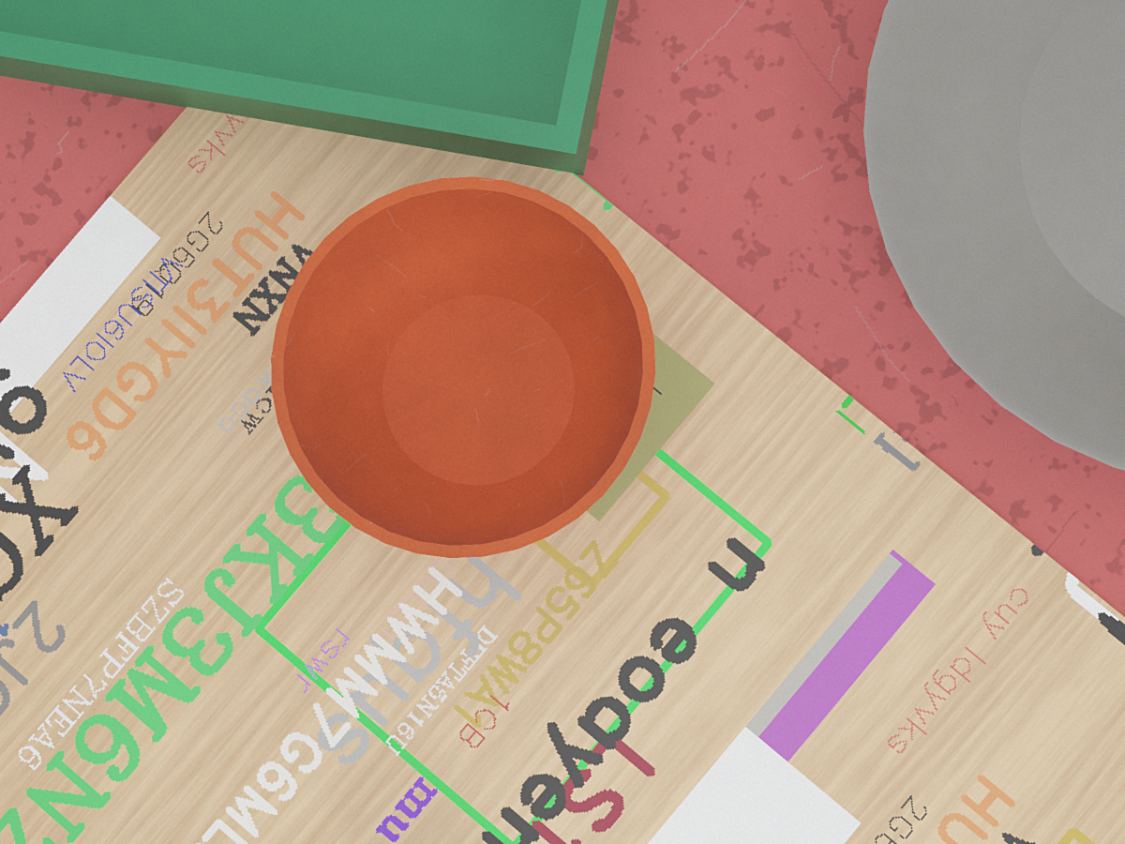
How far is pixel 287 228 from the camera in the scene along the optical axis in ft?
2.653

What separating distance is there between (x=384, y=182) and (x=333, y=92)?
30 millimetres

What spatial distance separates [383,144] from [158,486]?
10.4cm

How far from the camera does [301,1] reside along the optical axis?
2.678 feet

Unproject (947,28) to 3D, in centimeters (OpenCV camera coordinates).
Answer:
(9.5, -9.7, 78.7)

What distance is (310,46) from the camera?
81.4 cm

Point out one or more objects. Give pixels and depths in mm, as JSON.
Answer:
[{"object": "bowl", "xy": [463, 367], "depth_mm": 795}]

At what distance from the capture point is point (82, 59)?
0.799 metres

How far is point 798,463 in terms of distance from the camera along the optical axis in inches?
30.98

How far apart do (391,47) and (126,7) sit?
0.070 meters

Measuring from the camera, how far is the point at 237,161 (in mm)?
813

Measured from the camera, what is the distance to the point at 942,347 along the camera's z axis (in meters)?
0.790

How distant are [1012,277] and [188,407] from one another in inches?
8.21

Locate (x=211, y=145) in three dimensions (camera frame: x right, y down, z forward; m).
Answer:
(-0.090, -0.071, 0.814)

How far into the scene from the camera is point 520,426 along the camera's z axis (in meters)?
0.791
